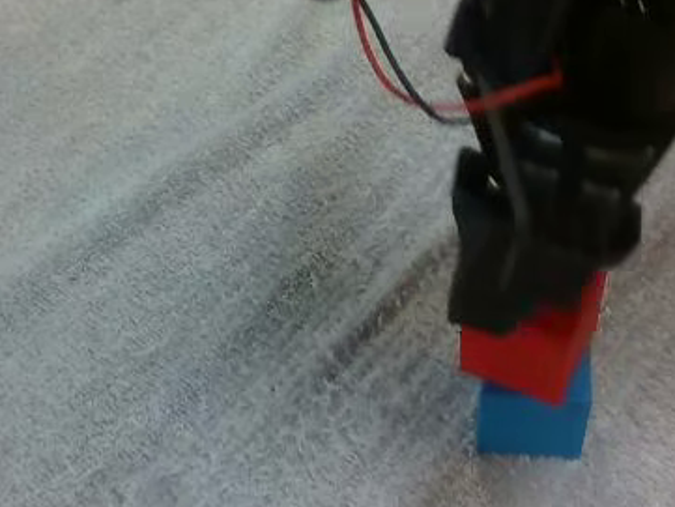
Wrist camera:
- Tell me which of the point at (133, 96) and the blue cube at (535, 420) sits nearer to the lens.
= blue cube at (535, 420)
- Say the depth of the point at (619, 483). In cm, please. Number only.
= 42.6
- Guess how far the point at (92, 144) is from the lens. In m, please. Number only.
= 0.560
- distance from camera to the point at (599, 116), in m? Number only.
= 0.314
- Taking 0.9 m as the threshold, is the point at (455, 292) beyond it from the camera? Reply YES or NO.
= NO.
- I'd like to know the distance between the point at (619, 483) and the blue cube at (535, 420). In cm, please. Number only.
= 4.2
